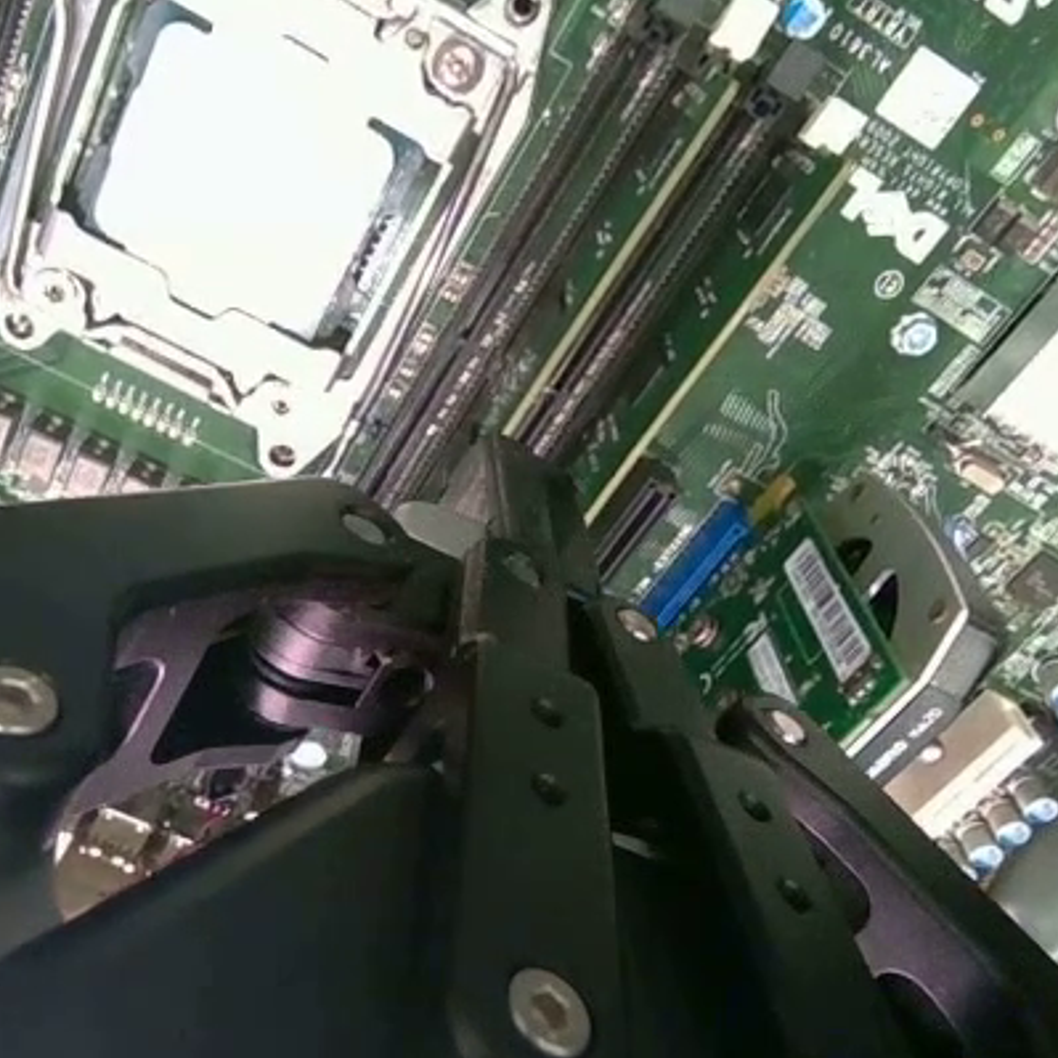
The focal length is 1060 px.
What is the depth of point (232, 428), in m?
0.213
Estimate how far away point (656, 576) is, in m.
0.227
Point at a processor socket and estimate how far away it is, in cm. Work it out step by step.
Position in the image: (266, 136)
Edge pixels: (24, 114), (457, 240)
Apparent size = √((457 − 24)² + (240 − 114)²) = 451 px
Actual size ≈ 7.8 cm
Depth = focal length × actual size ÷ apparent size = 1060 × 7.8 ÷ 451 = 18.3 cm
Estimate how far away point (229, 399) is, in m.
0.204
